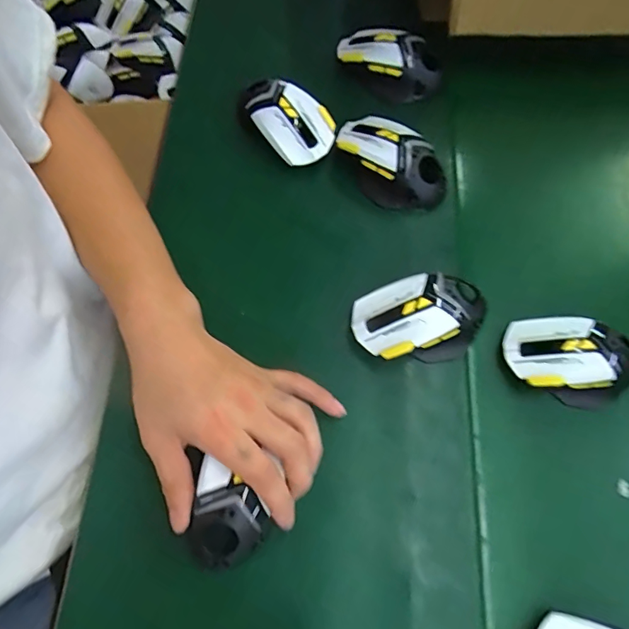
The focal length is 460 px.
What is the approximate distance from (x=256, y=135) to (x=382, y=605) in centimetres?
42.5

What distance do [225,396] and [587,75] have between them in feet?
1.719

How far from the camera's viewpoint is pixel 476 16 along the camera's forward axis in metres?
0.537

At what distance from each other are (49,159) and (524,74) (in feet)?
1.600

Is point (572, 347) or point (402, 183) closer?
point (572, 347)

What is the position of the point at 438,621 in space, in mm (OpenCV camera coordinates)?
(88, 219, 327)

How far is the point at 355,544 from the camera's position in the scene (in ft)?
1.124

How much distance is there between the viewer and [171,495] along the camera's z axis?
0.331 m

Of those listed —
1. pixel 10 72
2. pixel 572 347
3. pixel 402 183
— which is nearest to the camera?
pixel 10 72

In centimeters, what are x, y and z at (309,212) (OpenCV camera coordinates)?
(-0.5, -10.1, 45.1)

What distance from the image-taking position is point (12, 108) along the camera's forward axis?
0.317m

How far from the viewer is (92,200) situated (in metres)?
0.363

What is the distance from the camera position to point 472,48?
1.524 feet

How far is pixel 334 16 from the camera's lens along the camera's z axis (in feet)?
1.913

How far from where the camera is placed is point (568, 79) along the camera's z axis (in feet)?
1.713

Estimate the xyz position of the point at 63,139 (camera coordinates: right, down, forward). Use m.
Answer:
(-0.201, -0.140, 0.368)

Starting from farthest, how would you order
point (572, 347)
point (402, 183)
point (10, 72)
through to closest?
1. point (402, 183)
2. point (572, 347)
3. point (10, 72)

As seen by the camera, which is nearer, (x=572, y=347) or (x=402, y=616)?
(x=402, y=616)

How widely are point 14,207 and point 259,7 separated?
0.548 meters

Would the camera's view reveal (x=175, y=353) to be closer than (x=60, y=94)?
Yes

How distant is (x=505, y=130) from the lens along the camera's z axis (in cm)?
59.0

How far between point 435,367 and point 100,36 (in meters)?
0.716

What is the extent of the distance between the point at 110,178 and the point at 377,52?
0.300 m
